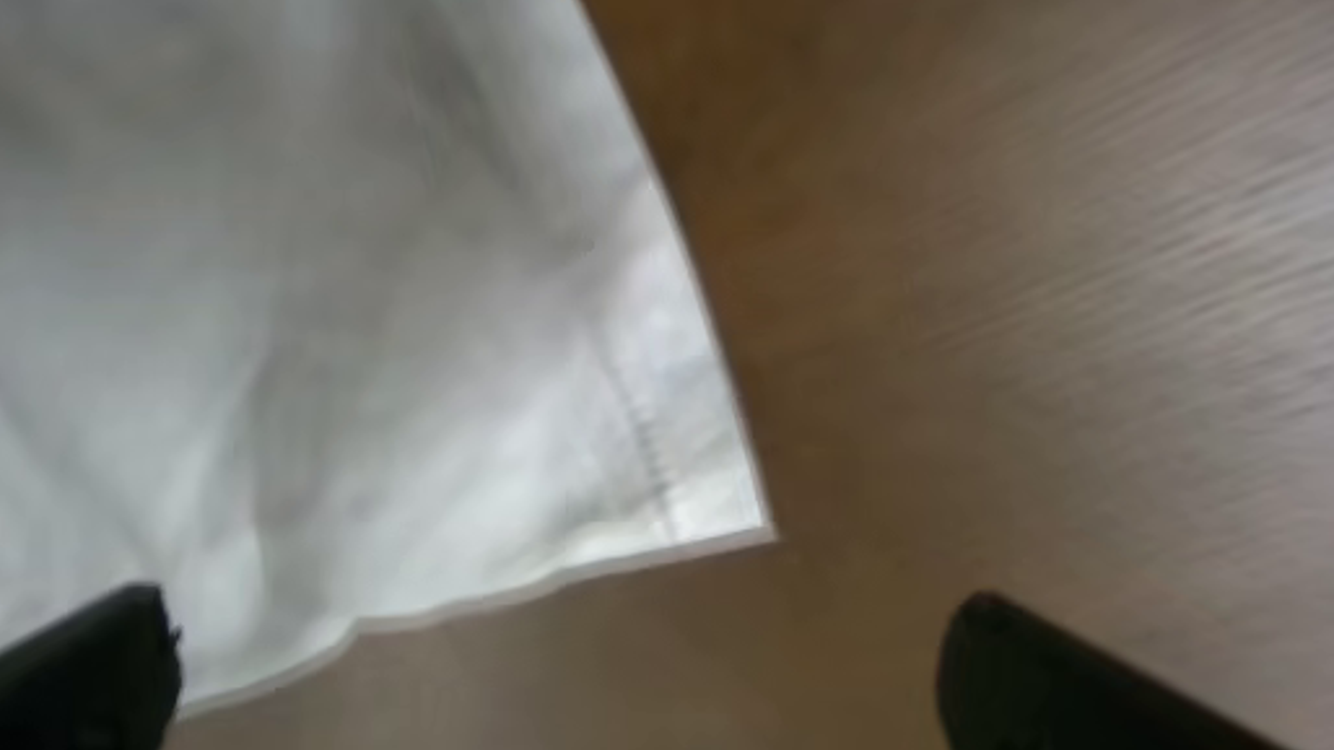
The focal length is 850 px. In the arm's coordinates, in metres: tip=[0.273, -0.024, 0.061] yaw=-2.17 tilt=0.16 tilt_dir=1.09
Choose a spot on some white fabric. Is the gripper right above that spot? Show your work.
White fabric: at (221, 320)
Going straight down, the gripper lands at: (622, 338)
Gap right in the image ≈ -0.082 m
Gap up in the image ≈ -0.002 m
Image right, in the arm's axes = (cos(yaw), sin(yaw)) = (cos(-2.17), sin(-2.17)) = (-0.564, -0.826)
Image up, in the arm's axes = (-sin(yaw), cos(yaw)) = (0.826, -0.564)
Move = gap right · image right + gap up · image up = -0.082 · (-0.564, -0.826) + (-0.002) · (0.826, -0.564) = (0.045, 0.069) m
New position = tip + move = (0.273, -0.024) + (0.045, 0.069) = (0.318, 0.045) m
Distance to move = √(0.045² + 0.069²) = 0.082 m
Lined up (within 0.02 m)? 0.082 ≥ 0.02, so no
